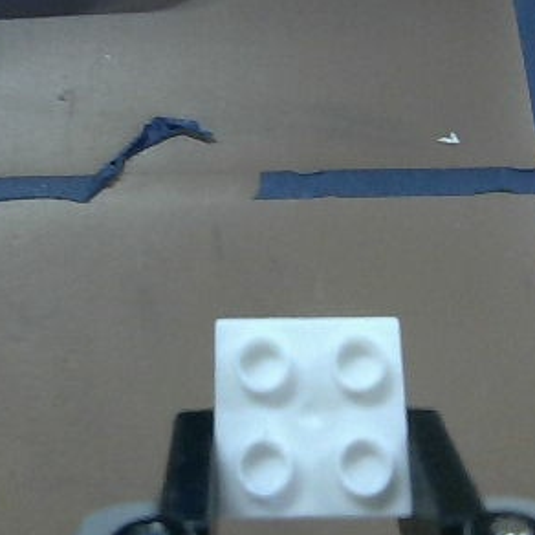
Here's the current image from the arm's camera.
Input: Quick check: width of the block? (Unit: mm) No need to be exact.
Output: Probably around 33 mm.
